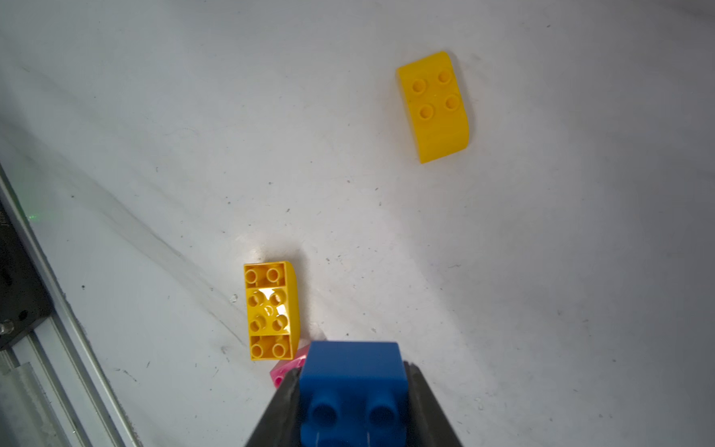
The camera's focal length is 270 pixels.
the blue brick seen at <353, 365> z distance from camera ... 3 inches
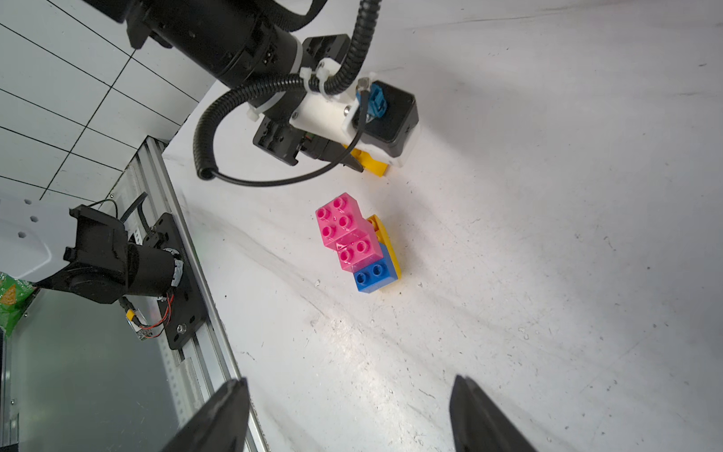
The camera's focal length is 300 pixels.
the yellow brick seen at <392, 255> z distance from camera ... 11 inches
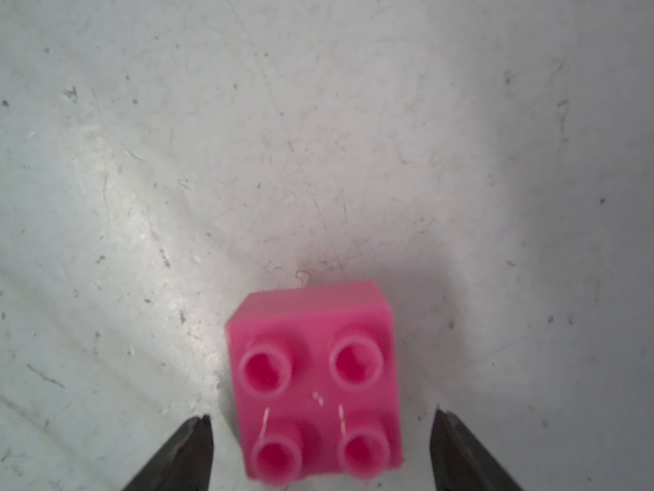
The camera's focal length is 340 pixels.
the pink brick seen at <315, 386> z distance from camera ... 3 inches
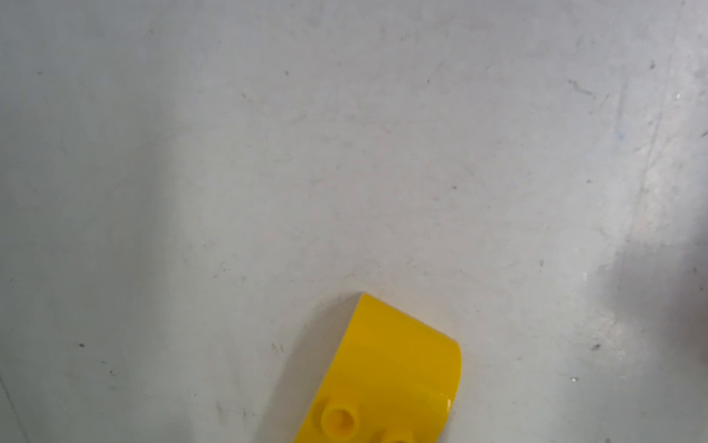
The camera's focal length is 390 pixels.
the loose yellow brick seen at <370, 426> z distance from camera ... 4 inches
